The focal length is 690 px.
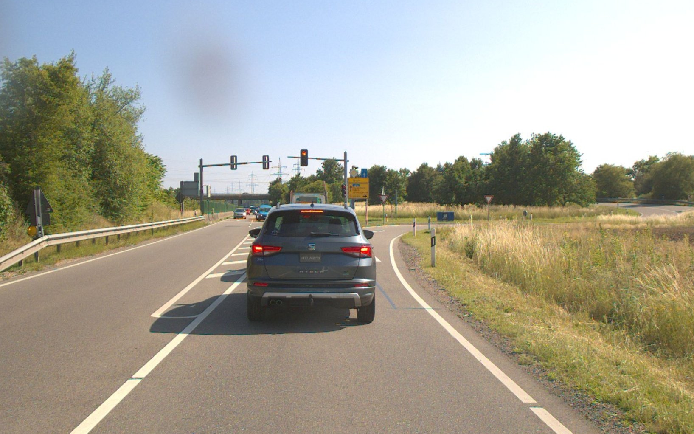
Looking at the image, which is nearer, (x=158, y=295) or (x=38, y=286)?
(x=158, y=295)

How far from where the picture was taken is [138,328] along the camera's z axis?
28.9 feet

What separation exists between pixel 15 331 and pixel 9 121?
1845cm

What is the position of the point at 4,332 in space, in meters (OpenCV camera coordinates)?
(-4.31, 1.38, 8.54)

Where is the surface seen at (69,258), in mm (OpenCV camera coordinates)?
(-8219, 1169, 20161)

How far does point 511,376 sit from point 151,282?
9.70m

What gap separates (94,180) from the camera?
36.7m

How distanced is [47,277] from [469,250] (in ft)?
44.1

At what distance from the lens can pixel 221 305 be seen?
11099 millimetres

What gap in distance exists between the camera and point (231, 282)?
14488mm

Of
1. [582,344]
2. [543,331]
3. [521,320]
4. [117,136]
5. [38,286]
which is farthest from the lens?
[117,136]

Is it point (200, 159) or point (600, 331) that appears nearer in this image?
point (600, 331)

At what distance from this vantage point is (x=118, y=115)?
38911 millimetres

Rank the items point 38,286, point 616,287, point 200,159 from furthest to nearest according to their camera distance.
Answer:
point 200,159 > point 38,286 > point 616,287

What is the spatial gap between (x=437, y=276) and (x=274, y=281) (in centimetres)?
842

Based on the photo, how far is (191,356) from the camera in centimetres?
718

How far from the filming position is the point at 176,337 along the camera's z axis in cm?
825

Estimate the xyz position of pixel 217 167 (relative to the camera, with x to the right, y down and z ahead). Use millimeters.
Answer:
(-13137, -4862, 69563)

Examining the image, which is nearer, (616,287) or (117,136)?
(616,287)

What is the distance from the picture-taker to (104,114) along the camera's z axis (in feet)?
120

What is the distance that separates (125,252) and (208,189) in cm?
4697

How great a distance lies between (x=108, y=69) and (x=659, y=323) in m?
37.0

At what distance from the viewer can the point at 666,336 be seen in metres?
8.98
